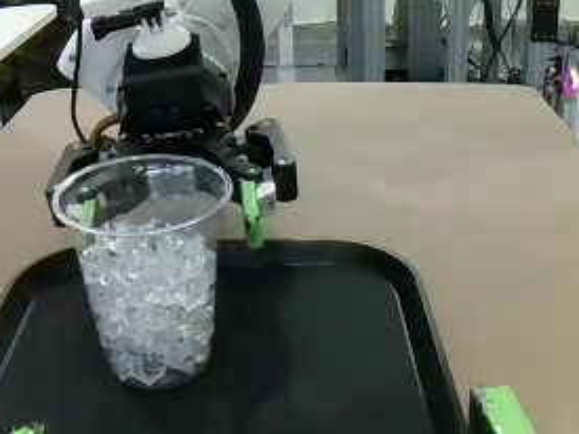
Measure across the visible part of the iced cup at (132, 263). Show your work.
Actual size: about 12.6 cm
Opposite edges: (118, 378), (147, 156)
Size in pixels = sqrt((147 - 118)^2 + (378 - 156)^2) = 224 px
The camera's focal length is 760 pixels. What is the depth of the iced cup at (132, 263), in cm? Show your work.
Depth = focal length * actual size / size in pixels = 760 * 12.6 / 224 = 42.8 cm
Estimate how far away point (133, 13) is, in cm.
45.0
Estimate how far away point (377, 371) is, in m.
0.415
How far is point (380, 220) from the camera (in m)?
0.576
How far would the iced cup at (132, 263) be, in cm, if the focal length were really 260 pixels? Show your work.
Depth = focal length * actual size / size in pixels = 260 * 12.6 / 224 = 14.6 cm
